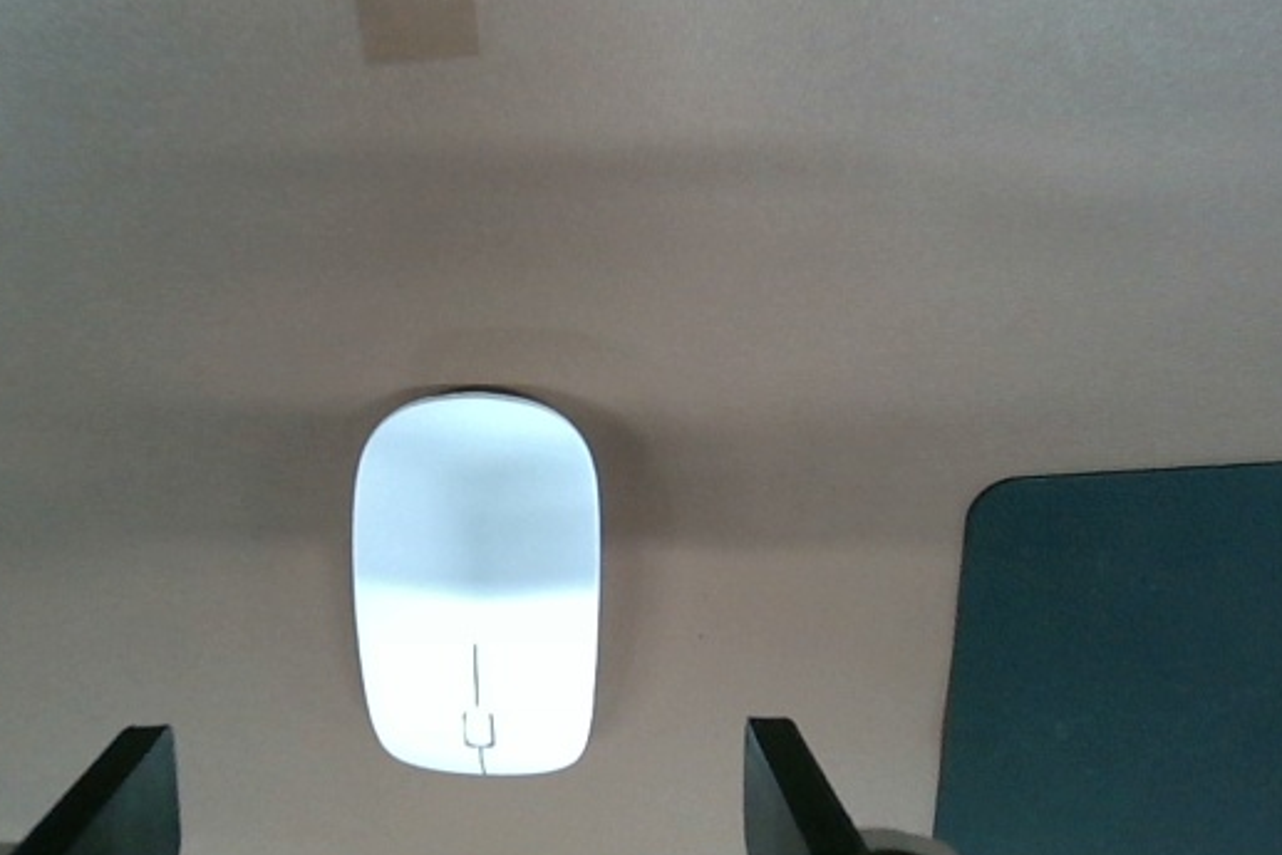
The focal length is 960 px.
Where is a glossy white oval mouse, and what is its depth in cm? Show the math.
Pixel: (477, 586)
Endpoints: (353, 583), (601, 583)
Size in pixels = 601 - 353 = 248 px
Actual size: about 6.1 cm
Distance from the camera = focal length * actual size / size in pixels = 960 * 6.1 / 248 = 23.6 cm
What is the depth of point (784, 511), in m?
0.237
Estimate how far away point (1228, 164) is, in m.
0.200
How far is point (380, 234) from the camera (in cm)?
21.4
